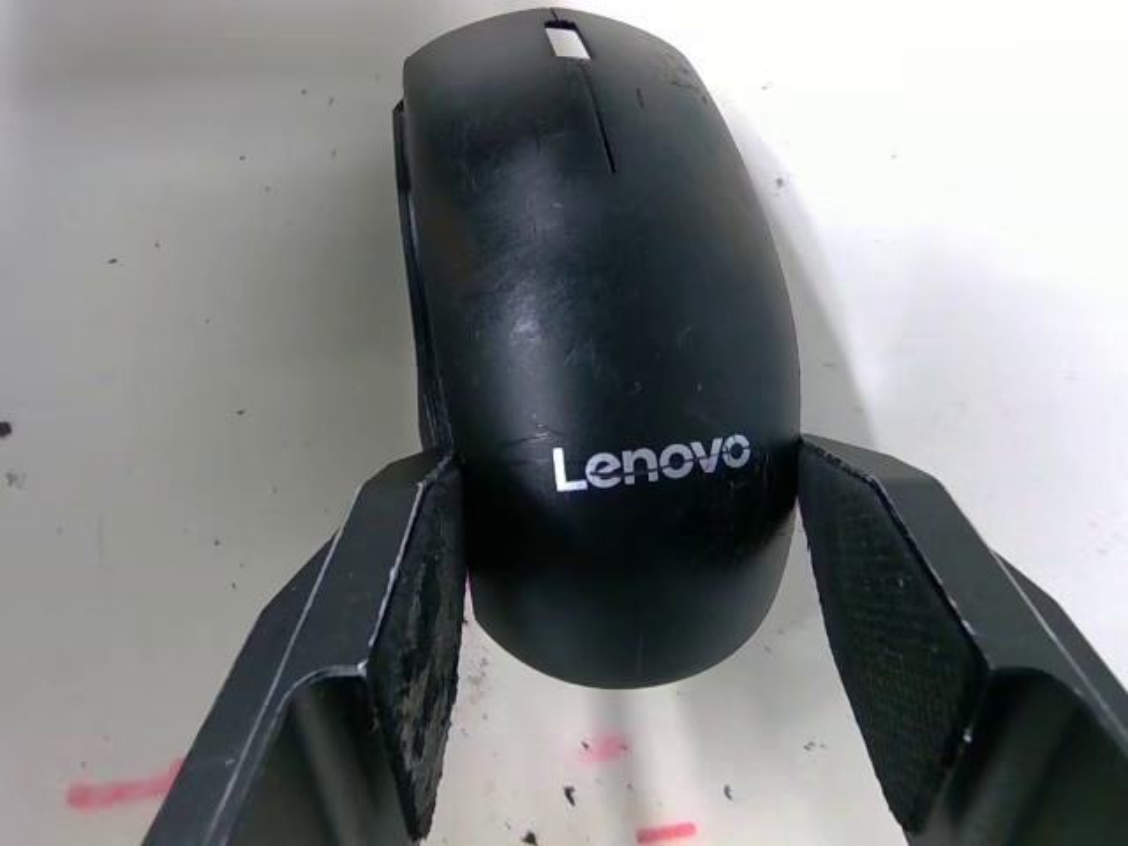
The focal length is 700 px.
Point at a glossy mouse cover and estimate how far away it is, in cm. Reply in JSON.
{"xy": [601, 309], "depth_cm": 8.9}
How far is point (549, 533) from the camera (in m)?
0.09
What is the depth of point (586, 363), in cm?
8.7
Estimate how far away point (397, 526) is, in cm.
7.0
